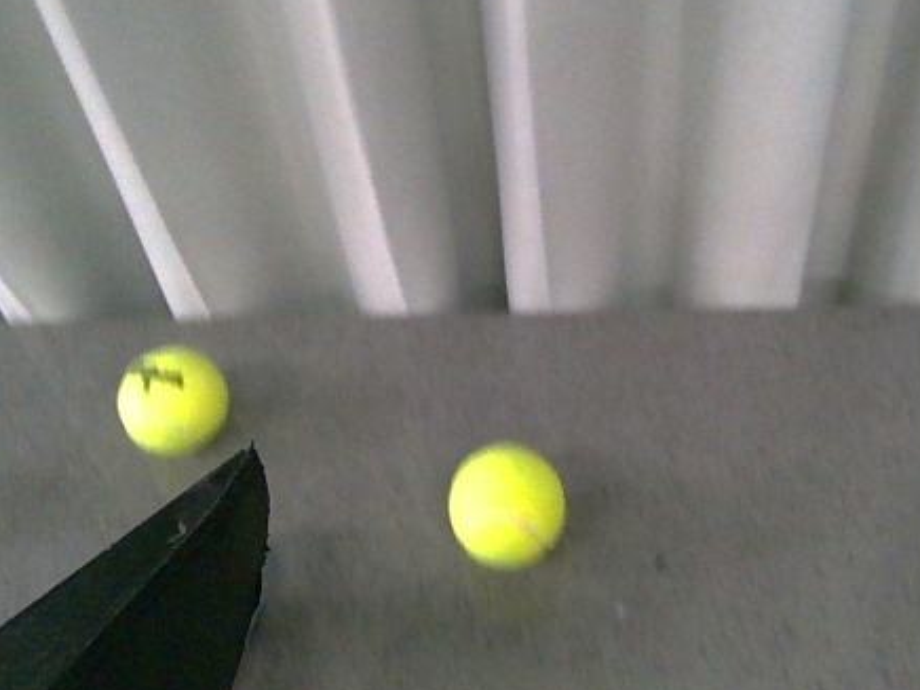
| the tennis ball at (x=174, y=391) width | 7 centimeters |
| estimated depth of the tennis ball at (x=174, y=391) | 54 centimeters |
